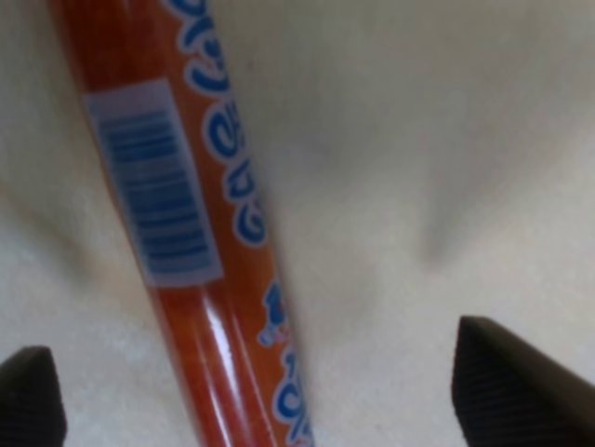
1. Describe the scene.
A slim, shiny reddish-orange stick with printed packaging lies on a pale, speckled surface. Two dark, blurry gripper tips show at the lower left and lower right, and soft shadows fall across the surface.
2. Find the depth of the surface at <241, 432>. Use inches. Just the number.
5.0
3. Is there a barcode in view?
Yes, there is a blue and white barcode in view.
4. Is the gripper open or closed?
Open
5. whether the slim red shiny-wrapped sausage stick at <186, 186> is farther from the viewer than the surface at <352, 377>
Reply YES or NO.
NO.
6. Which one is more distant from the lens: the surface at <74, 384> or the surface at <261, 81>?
surface at <74, 384>
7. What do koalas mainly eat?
Eucalyptus leaves
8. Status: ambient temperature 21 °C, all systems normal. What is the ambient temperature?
The ambient temperature is 21 °C.
